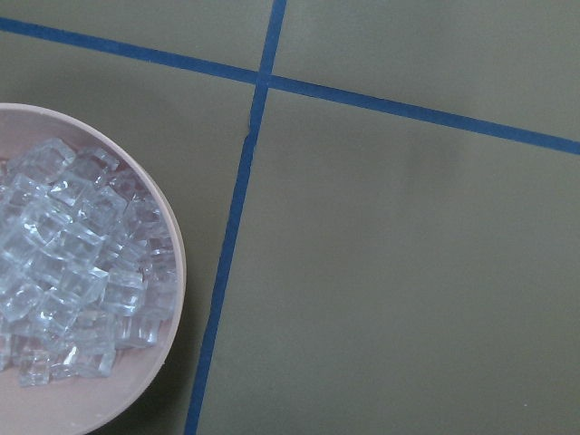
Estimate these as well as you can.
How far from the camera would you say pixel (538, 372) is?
about 13.5 in

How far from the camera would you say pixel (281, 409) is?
about 13.6 in

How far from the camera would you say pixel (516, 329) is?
about 13.4 in

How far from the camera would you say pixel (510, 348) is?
about 13.5 in

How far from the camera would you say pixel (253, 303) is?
about 13.4 in

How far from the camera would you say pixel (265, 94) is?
about 13.0 in

